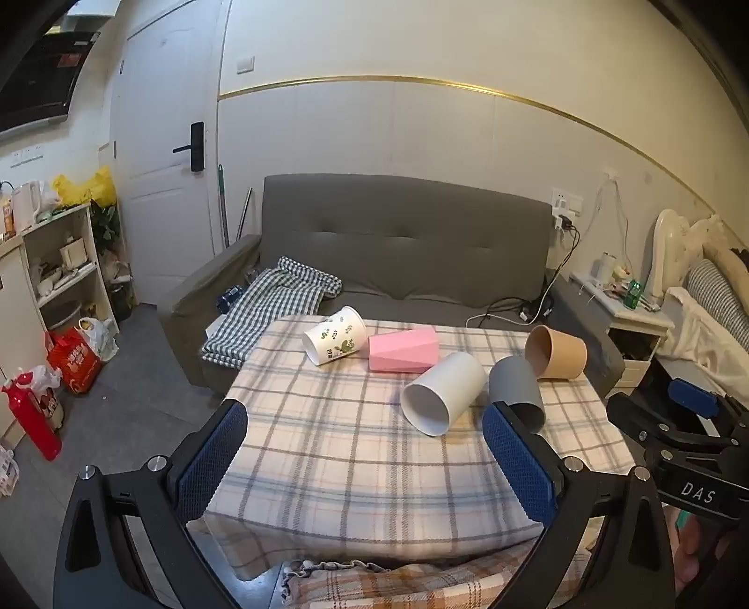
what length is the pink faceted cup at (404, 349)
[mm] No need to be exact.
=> roughly 99mm
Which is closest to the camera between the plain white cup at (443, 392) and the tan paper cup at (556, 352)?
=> the plain white cup
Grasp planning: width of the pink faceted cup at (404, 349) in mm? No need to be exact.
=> roughly 61mm
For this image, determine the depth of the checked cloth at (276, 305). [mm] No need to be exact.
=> roughly 888mm
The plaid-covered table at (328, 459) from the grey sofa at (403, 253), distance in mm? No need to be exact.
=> roughly 877mm
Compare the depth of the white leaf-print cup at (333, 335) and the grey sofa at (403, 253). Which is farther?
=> the grey sofa
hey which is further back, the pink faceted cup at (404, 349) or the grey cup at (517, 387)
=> the pink faceted cup
